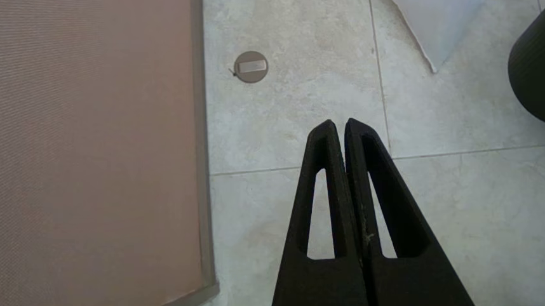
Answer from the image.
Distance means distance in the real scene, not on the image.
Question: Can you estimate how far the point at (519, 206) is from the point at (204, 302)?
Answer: Roughly 51.0cm.

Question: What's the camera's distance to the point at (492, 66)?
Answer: Roughly 68.9cm.

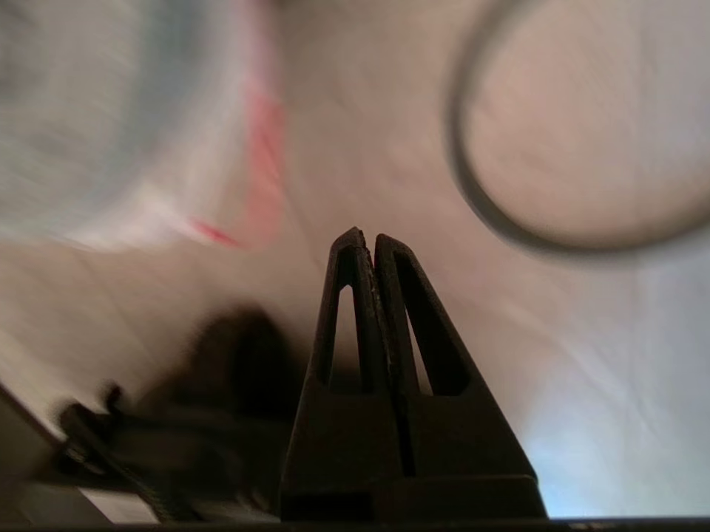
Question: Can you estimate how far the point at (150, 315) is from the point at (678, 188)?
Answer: Roughly 60.0cm.

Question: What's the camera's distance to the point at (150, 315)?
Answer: Roughly 61.6cm.

